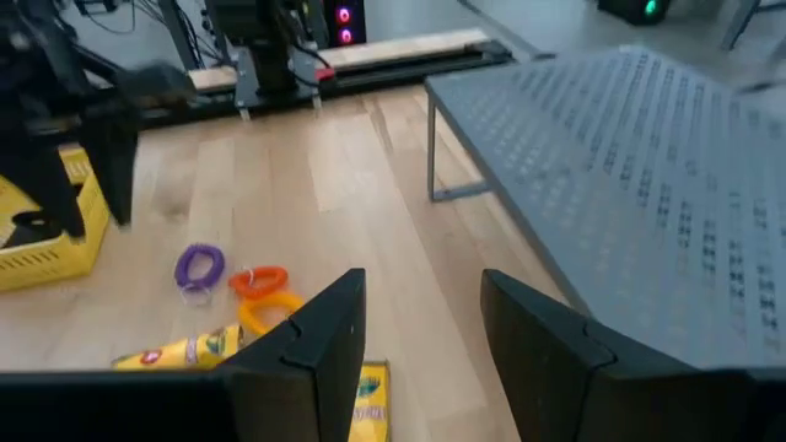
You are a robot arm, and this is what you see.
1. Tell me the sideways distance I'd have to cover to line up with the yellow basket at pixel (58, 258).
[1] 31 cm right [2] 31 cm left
2
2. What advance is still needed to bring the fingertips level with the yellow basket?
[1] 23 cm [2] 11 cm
1
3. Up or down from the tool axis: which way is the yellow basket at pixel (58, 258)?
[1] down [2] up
1
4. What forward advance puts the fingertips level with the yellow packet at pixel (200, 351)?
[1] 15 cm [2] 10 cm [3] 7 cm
1
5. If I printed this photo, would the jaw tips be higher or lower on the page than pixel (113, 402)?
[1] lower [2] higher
2
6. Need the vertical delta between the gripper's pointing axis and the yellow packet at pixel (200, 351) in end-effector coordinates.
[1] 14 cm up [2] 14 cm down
2
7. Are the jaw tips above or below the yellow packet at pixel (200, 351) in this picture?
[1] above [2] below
1
